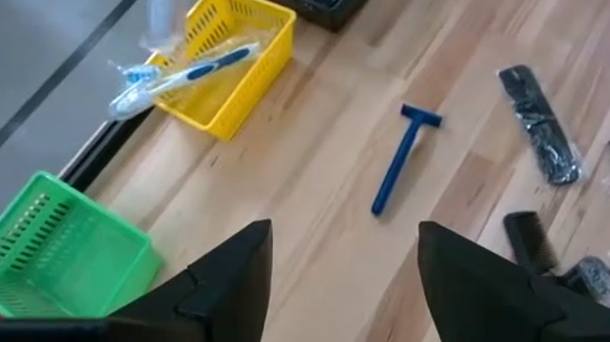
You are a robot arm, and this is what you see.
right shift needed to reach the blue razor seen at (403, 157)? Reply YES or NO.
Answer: YES.
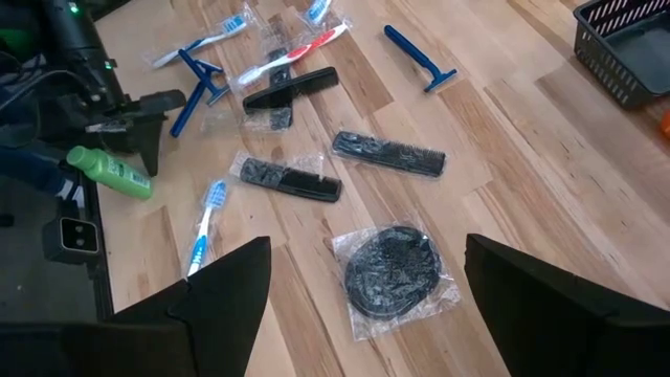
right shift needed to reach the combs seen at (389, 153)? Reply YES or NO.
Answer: YES.
